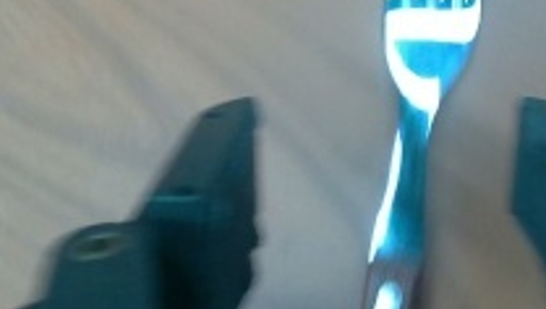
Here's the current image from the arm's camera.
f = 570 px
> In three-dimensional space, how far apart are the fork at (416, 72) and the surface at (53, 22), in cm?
I'd say 11.1 centimetres.
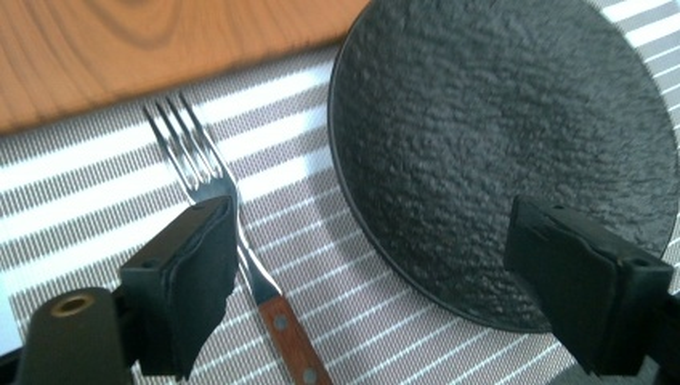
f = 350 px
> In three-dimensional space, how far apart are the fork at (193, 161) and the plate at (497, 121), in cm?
I'd say 16.9 centimetres.
